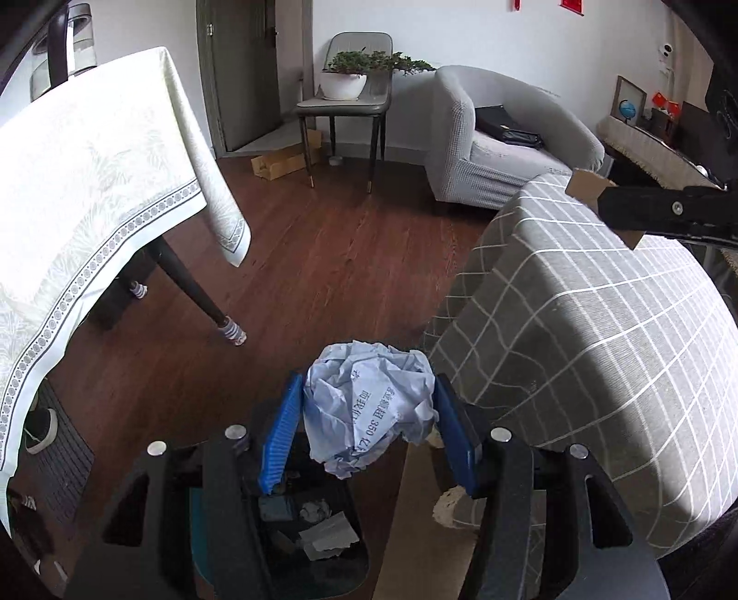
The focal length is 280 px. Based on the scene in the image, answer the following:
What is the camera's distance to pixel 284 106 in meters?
2.166

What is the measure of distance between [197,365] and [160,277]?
1.634 ft

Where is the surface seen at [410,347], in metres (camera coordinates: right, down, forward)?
(0.116, 0.109, 0.734)

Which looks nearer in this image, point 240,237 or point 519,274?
point 519,274

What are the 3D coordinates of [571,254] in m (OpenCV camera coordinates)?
(0.163, -0.041, 0.180)

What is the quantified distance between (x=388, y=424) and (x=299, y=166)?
164.4cm

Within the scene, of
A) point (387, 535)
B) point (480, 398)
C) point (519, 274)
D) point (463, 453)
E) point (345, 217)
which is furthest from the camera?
point (345, 217)

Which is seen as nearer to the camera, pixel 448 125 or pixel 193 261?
pixel 448 125

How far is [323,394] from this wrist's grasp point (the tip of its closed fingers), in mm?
30

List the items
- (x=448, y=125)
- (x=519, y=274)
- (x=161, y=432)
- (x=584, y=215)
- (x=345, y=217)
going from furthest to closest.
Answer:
(x=345, y=217) → (x=448, y=125) → (x=161, y=432) → (x=584, y=215) → (x=519, y=274)

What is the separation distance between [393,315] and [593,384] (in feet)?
2.264

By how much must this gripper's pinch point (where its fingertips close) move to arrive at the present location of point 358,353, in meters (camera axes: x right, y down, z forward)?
(-0.003, -0.015, -0.011)

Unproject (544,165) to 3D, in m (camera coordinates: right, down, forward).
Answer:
(0.688, -0.545, 0.839)

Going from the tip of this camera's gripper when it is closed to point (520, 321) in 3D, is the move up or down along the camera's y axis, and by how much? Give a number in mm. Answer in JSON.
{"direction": "up", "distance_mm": 25}

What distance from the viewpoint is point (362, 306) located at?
822 millimetres

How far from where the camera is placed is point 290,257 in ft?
3.158

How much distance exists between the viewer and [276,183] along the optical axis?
4.491 feet

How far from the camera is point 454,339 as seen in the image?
0.252 meters

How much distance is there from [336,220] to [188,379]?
80.9cm

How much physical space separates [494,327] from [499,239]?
13.3 centimetres

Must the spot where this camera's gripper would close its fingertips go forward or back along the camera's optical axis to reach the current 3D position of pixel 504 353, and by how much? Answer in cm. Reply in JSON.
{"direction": "forward", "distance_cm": 5.1}

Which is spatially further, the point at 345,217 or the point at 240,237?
the point at 345,217

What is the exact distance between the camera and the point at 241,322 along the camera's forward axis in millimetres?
773

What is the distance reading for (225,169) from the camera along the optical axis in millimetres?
1582

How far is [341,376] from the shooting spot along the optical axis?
11.0 cm

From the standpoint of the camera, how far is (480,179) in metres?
0.927

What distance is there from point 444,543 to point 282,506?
1.121 feet
